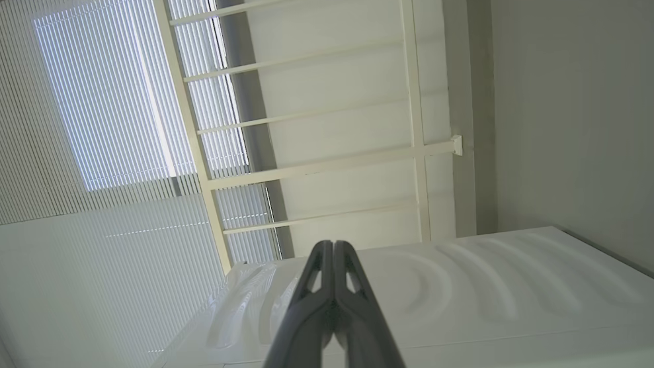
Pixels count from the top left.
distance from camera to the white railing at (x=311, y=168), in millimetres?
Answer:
1145 mm or so.
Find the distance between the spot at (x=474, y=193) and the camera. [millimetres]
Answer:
I'd estimate 1125 mm.
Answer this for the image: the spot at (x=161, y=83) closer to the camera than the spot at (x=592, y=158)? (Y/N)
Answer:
N
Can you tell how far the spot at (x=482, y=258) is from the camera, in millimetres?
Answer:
621 mm or so.
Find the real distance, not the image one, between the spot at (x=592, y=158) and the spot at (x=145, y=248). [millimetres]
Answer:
About 1469 mm.
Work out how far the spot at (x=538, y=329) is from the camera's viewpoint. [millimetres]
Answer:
The spot at (x=538, y=329) sits about 419 mm away.
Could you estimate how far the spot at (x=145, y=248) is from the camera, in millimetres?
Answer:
Looks like 1306 mm.
